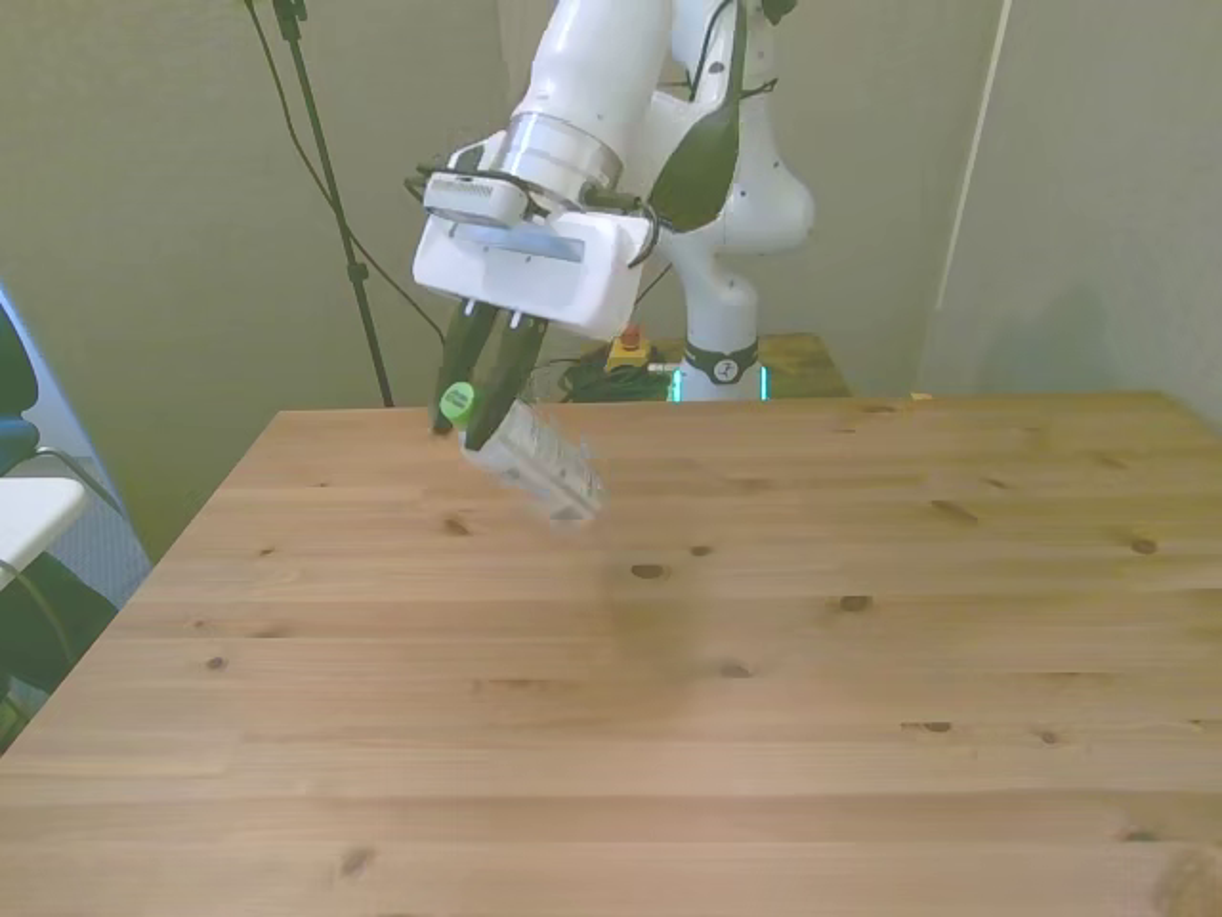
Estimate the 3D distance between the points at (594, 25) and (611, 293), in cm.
18.3
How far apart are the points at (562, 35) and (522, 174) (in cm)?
9.8
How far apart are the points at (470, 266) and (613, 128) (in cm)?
13.9
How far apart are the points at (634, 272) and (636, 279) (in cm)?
0.6
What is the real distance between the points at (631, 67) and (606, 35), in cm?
2.5
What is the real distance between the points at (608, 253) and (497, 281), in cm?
9.4
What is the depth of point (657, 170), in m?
0.59
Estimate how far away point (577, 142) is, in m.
0.50
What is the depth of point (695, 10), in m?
0.67
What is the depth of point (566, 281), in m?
0.49
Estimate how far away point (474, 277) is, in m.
0.54
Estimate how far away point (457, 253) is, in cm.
55.6
